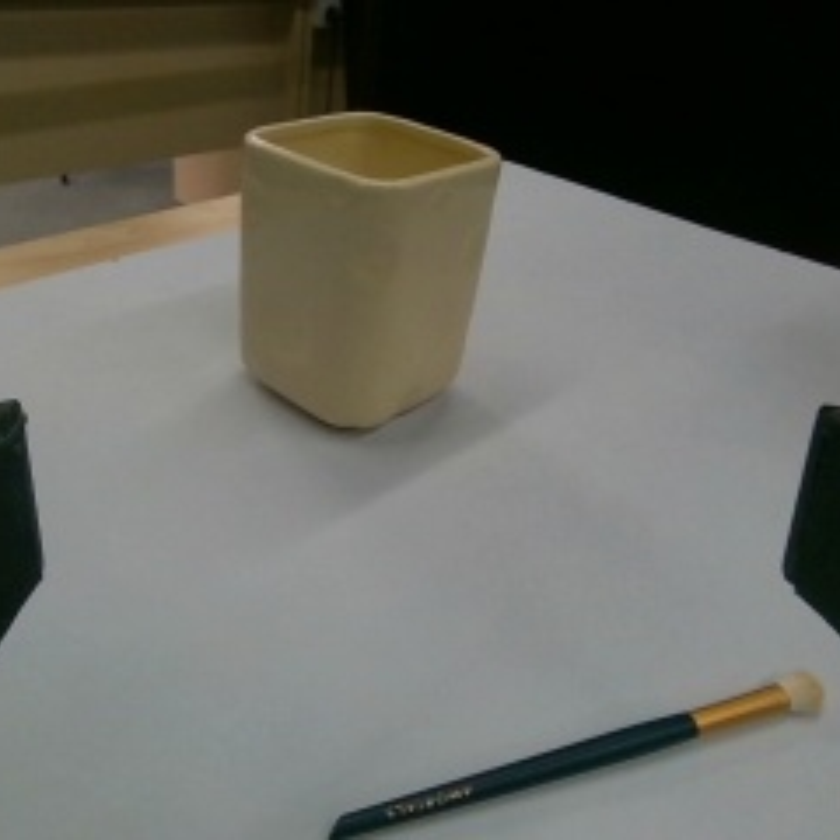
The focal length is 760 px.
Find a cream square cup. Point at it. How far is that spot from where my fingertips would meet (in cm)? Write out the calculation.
Where the fingertips would meet: pixel (400, 433), depth: about 11.2 cm
Cream square cup: pixel (365, 187), depth: about 26.4 cm
Ahead = object depth - fingertip depth = 26.4 - 11.2 = 15.2 cm
Right of the fingertips: about 0.2 cm
Down from the fingertips: about -8.3 cm
Straight-line distance = sqrt(ahead^2 + right^2 + down^2) = sqrt(15.2^2 + 0.2^2 + (-8.3)^2) = 17.3 cm
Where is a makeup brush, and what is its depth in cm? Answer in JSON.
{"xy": [792, 694], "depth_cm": 22.9}
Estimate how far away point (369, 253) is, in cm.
27.6
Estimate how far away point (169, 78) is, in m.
1.707
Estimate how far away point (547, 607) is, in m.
0.258
